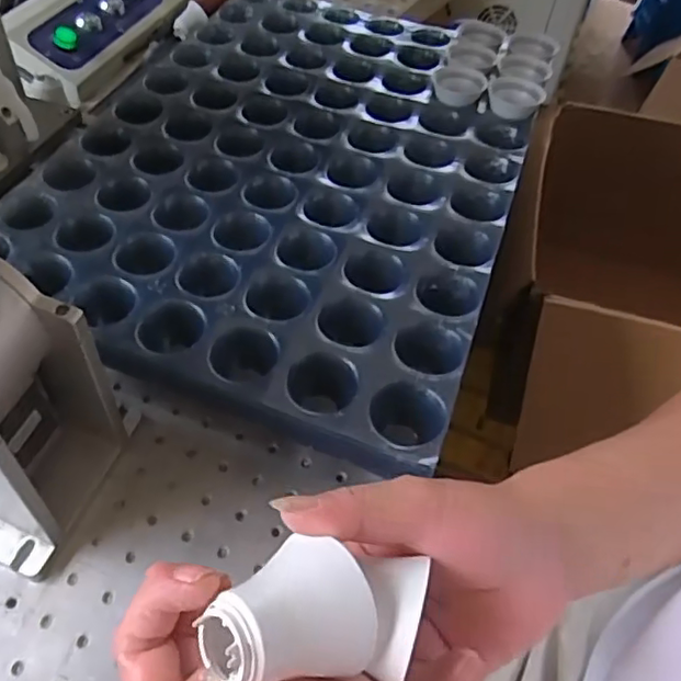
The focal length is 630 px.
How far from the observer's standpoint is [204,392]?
397mm

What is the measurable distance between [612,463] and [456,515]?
0.105m

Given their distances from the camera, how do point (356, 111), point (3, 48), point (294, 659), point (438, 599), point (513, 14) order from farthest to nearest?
point (513, 14) > point (356, 111) > point (3, 48) > point (438, 599) > point (294, 659)

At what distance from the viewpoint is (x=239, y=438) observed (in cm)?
44.3

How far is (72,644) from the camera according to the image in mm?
360

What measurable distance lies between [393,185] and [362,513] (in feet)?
1.120

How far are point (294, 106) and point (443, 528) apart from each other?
0.454 metres

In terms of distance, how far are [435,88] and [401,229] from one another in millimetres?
201

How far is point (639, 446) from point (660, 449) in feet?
0.034

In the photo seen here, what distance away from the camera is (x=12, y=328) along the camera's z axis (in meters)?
0.305

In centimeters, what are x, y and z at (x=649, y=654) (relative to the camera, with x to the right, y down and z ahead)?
(14.5, 14.7, 34.1)

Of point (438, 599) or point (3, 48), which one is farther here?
point (3, 48)

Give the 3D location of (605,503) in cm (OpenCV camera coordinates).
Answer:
(12.0, 7.3, 31.9)

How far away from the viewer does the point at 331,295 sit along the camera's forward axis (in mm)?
447

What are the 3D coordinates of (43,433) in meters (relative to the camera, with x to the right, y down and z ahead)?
(-0.188, 0.056, 0.386)

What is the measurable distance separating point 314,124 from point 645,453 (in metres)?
0.404

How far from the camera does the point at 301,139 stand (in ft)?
1.851

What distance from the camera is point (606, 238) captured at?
3.505 feet

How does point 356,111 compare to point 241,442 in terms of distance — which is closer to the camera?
point 241,442

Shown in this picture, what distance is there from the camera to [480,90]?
2.024 feet

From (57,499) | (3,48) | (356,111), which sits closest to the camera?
(57,499)

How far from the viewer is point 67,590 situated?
0.374 m

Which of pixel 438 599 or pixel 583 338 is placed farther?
pixel 583 338
